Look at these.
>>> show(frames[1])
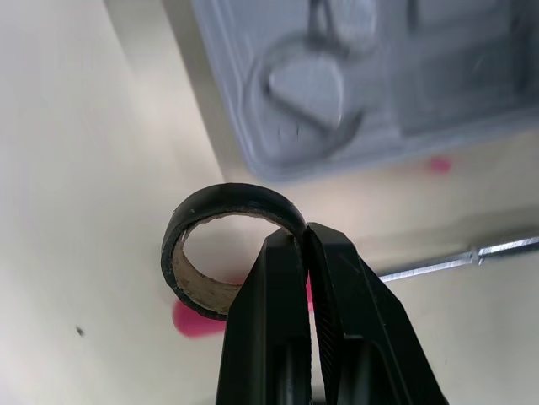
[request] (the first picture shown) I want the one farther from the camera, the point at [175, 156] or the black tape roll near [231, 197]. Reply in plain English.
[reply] The point at [175, 156] lies farther out.
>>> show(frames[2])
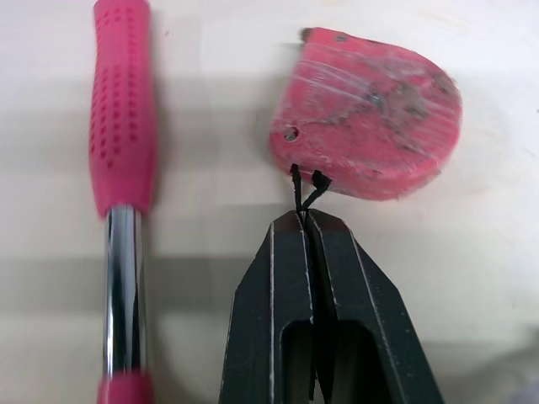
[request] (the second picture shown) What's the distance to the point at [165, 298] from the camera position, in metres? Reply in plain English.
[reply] I'd say 0.092 metres.
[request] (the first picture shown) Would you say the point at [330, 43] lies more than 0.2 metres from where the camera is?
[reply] no
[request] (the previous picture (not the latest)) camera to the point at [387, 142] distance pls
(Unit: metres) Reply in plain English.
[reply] Roughly 0.119 metres from the viewpoint.
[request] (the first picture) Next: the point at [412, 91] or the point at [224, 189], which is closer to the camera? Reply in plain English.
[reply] That would be the point at [224, 189].
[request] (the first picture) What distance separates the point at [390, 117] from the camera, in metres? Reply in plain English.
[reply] Roughly 0.118 metres from the viewpoint.
